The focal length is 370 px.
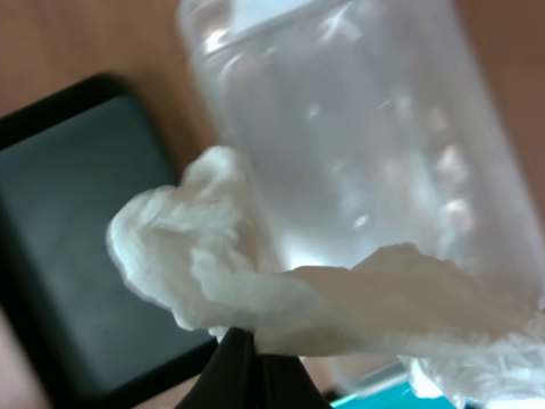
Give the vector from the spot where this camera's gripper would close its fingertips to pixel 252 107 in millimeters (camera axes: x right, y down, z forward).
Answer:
(-15, -130, 271)

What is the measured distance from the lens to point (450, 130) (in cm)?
39.7

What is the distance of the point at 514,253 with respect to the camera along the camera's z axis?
0.406m

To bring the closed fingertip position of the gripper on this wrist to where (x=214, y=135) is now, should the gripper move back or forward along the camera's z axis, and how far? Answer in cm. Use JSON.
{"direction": "forward", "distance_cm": 26.5}

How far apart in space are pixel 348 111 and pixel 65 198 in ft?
0.950

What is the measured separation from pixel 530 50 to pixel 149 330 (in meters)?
0.497

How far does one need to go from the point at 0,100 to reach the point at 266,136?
25.3 cm

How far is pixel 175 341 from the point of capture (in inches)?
13.84

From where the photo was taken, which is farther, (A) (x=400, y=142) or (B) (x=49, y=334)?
(A) (x=400, y=142)

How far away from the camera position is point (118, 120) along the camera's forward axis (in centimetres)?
34.7

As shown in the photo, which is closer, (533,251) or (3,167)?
(3,167)

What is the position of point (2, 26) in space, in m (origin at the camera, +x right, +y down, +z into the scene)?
(-0.254, -0.168, 0.333)

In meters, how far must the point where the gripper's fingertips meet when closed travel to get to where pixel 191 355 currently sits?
0.290

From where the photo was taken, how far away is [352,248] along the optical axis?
378 millimetres

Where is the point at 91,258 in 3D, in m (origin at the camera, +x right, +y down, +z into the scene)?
(-0.172, 0.051, 0.342)

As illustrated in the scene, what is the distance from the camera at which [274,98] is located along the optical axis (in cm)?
36.9

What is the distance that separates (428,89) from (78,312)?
41.7 cm

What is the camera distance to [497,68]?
1.332ft

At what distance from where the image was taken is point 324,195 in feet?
1.230

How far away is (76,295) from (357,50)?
36.8 centimetres

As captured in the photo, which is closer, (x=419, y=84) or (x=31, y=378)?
(x=31, y=378)

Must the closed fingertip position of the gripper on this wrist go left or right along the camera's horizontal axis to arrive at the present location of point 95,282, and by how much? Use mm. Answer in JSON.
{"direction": "left", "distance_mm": 163}

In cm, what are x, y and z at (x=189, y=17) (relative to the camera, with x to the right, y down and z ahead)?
(-8.1, -18.1, 35.3)

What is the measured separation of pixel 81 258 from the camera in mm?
340

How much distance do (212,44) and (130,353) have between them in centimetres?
30.9
